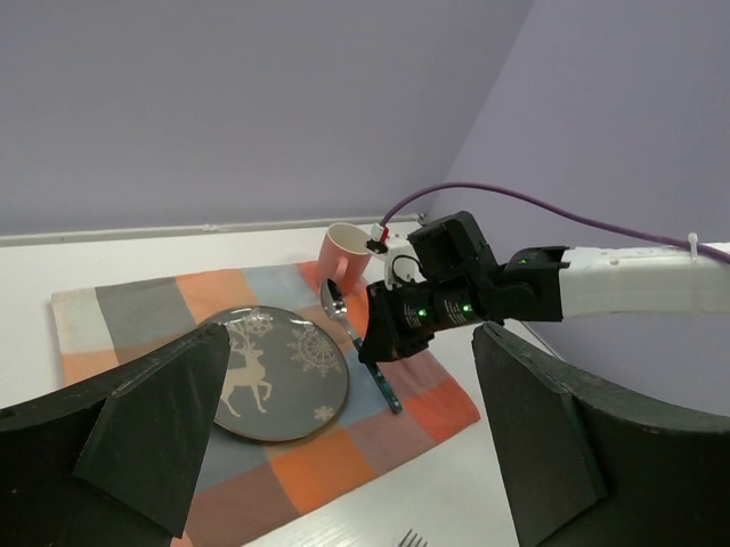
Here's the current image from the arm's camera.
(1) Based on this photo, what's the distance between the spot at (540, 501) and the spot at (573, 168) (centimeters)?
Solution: 85.2 cm
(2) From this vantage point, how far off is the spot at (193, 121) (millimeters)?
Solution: 655 mm
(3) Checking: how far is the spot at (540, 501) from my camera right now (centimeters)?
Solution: 9.6 cm
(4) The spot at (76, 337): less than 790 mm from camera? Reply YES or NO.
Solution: YES
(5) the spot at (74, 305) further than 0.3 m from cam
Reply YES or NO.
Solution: YES
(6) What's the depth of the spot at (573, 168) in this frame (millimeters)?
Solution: 831 mm
